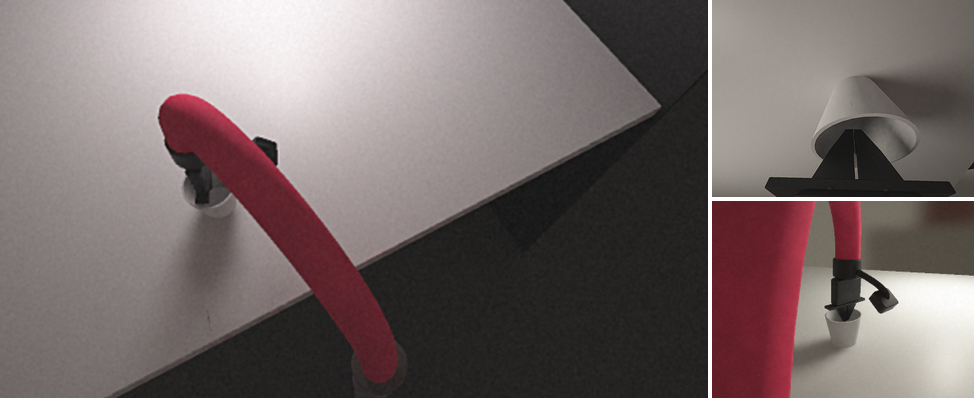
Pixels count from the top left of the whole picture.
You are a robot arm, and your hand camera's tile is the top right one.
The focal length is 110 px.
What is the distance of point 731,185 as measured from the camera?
16.24 inches

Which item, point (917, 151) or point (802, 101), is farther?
point (917, 151)

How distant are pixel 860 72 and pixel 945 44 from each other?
0.090m

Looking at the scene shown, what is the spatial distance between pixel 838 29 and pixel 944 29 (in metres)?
0.101

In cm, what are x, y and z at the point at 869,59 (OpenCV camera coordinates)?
(3.0, -4.3, 12.3)

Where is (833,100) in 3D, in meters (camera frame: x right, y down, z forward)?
(-0.009, 0.002, 0.103)

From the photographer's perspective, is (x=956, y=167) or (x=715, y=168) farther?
(x=956, y=167)

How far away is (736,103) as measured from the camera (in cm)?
15.9

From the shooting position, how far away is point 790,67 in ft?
0.414

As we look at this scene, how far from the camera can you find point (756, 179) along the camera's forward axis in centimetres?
37.2

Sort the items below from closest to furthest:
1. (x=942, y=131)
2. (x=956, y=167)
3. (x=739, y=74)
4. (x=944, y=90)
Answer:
(x=739, y=74) → (x=944, y=90) → (x=942, y=131) → (x=956, y=167)

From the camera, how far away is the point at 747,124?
0.618 ft

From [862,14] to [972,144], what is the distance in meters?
0.360

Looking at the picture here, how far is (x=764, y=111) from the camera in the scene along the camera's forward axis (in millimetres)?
171

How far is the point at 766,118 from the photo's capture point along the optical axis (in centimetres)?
18.1

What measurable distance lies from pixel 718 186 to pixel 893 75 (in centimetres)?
70.2

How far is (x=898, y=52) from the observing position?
11.8cm

